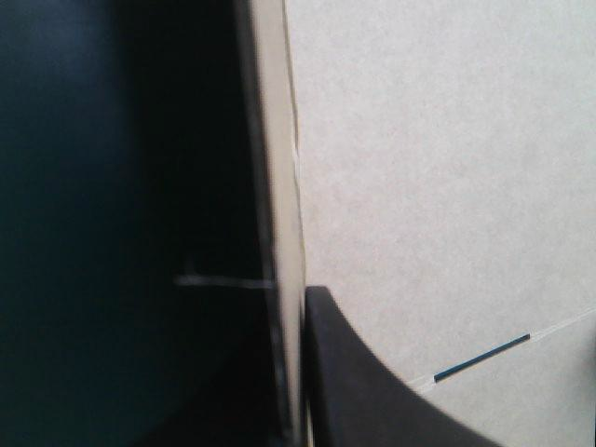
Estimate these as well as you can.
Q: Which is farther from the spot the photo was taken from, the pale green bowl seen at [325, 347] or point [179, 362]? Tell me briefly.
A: I can't answer that: there isn't a pale green bowl in the photo.
